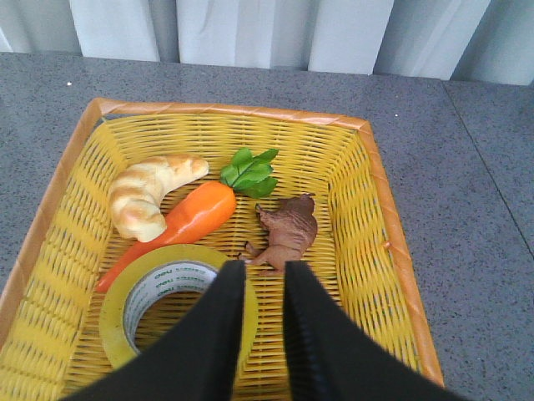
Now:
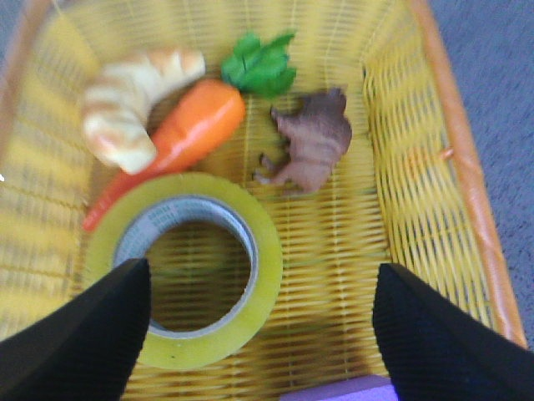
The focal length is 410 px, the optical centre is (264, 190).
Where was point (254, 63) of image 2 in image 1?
[245, 169]
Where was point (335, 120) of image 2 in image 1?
[305, 217]
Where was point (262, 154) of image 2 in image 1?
[246, 242]
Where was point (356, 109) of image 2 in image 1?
[322, 214]
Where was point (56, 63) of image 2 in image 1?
[97, 160]
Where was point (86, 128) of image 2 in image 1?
[115, 205]
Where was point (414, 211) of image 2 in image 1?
[364, 291]
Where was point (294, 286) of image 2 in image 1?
[267, 351]
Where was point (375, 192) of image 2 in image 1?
[336, 278]
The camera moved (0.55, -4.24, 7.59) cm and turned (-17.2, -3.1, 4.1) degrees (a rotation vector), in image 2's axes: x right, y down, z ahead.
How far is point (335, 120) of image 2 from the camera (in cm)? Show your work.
In image 1: (305, 217)
Lens distortion: small
Corrected for the turn = (305, 217) rotated by (17.2, 3.1, -4.1) degrees = (326, 88)
Parallax in y = 88 - 120 = -32 px
Pixels from centre = 88 - 190 = -102 px
Depth = (focal length × move down - pixels from centre × move ahead) / parallax = (410 × (-4.24) - (-102) × 7.59) / (-32) = (-1738.4 - (-774.18)) / (-32) = -964.22 / (-32) = 30.1 cm
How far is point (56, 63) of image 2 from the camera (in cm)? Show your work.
In image 1: (97, 160)
Lens distortion: small
Corrected for the turn = (97, 160) rotated by (17.2, 3.1, -4.1) degrees = (106, 44)
Parallax in x = 106 - 56 = 50 px
Pixels from centre = 106 - 264 = -158 px
Depth = (focal length × move right - pixels from centre × move ahead) / parallax = (410 × 0.55 - (-158) × 7.59) / 50 = (225.5 - (-1199.22)) / 50 = 1424.72 / 50 = 28.5 cm
